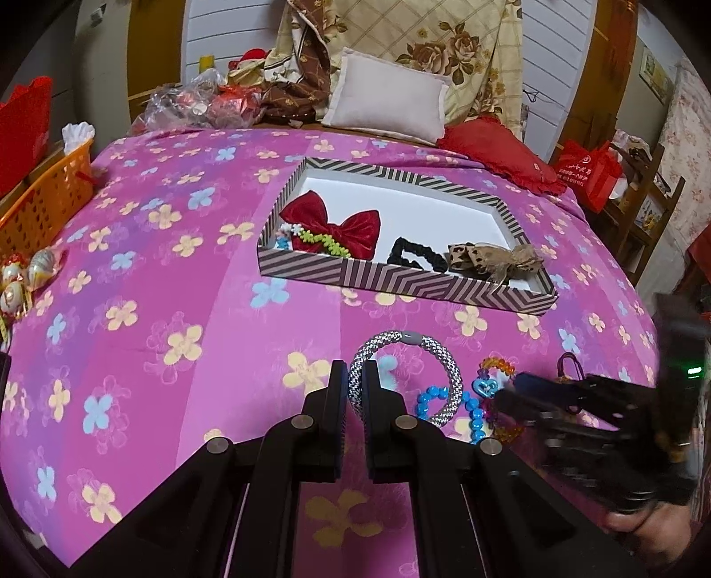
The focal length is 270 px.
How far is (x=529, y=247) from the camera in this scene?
0.943 feet

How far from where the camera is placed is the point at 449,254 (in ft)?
1.046

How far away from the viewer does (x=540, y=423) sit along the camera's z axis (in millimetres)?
128

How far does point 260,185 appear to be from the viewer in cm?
35.5

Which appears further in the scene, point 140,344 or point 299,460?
point 140,344

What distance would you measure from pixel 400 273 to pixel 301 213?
12.4 centimetres

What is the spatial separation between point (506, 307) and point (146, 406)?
0.354 m

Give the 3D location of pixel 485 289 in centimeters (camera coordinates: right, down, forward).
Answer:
(12.7, -0.9, 24.7)

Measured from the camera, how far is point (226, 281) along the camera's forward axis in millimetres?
242

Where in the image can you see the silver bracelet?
(440, 356)

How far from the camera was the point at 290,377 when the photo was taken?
194 millimetres

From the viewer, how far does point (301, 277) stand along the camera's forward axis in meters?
0.251

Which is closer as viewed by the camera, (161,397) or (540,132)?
(161,397)

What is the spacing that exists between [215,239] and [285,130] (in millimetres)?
467

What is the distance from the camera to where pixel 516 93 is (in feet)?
2.195

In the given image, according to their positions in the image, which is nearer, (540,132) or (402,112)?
(402,112)

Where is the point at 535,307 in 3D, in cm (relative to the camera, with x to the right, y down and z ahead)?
(20.5, 1.0, 26.5)

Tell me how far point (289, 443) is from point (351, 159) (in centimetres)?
45.9

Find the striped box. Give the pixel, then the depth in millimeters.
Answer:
(400, 285), 251 millimeters

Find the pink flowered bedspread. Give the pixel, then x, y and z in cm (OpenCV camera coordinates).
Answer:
[133,276], at (-24.3, -2.4, 22.6)
